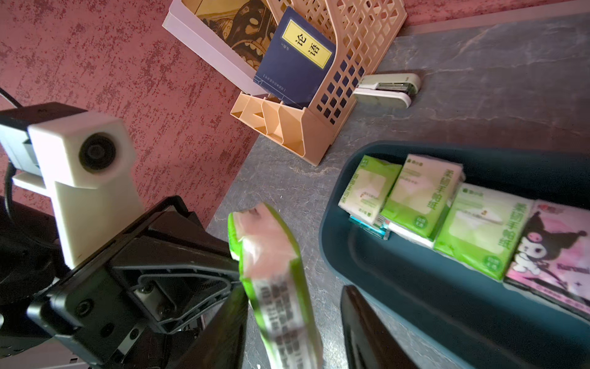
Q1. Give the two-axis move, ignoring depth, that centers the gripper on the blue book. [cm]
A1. Right by 0.7 centimetres, then up by 10.1 centimetres

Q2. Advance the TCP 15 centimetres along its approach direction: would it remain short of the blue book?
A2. Yep

